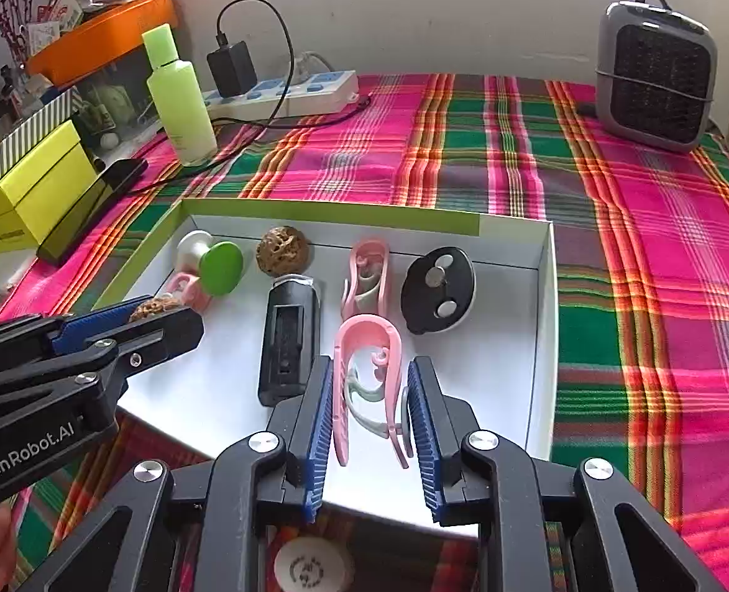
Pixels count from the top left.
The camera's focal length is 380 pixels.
Depth to the pink clip at (367, 371), please. Measure in millimetres. -> ~123 mm
Depth to the white round cap at (311, 570), please. Measure in millimetres. -> ~111 mm
Depth to the plaid tablecloth at (681, 291), please. Measure in millimetres. -> ~170 mm
